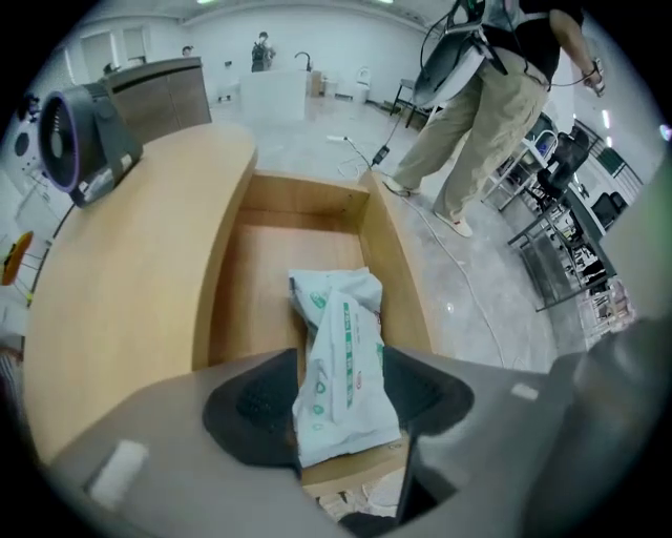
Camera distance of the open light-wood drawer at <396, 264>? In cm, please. 17.8
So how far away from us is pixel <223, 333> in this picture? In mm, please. 141
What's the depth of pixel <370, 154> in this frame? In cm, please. 113.0
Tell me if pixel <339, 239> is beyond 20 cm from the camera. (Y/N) Y.
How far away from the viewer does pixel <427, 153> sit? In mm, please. 667
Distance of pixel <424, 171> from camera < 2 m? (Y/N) Y.
